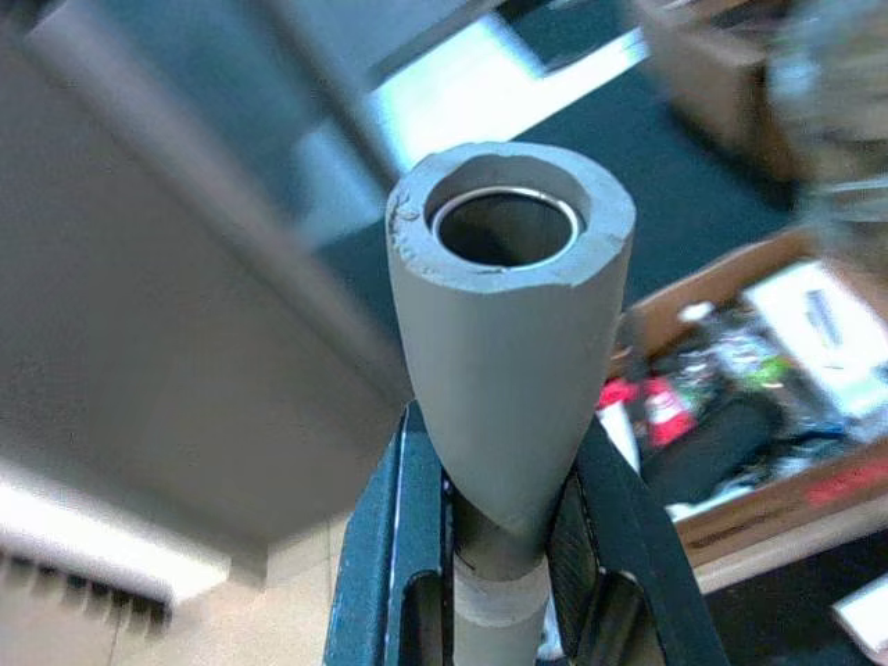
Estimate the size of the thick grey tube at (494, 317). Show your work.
Physical size ≈ 4.6 cm
Edge pixels: (465, 499), (522, 144)
Apparent size = sqrt((522 - 465)^2 + (499 - 144)^2) = 360 px
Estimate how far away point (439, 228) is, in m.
0.066
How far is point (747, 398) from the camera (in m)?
0.757
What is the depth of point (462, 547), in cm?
8.6
